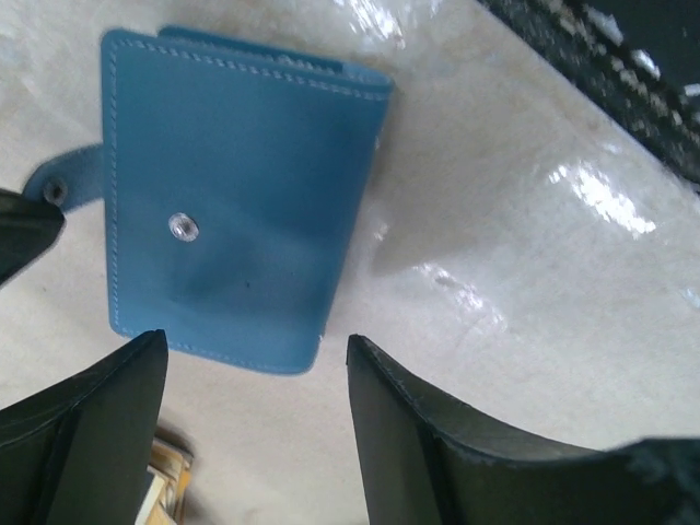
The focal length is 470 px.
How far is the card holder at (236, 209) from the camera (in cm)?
14.8
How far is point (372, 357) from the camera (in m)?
0.12
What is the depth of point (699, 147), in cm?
11.5
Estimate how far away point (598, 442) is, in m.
0.17
